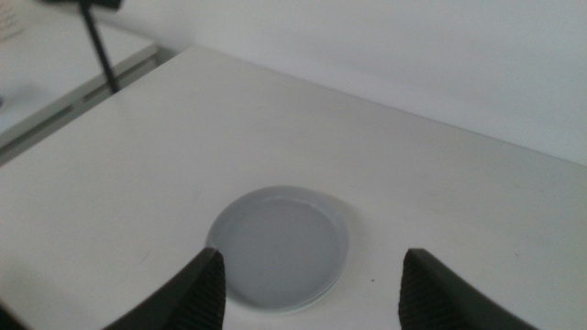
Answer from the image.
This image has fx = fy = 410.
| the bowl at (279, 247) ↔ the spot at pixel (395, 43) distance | 38 centimetres |
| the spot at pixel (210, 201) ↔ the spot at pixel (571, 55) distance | 53 centimetres |
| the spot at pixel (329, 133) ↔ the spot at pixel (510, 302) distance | 36 centimetres |
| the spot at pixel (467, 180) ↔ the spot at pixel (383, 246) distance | 17 centimetres |
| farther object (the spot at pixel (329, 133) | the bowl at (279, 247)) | The spot at pixel (329, 133) |
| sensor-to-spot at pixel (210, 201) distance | 62 centimetres |
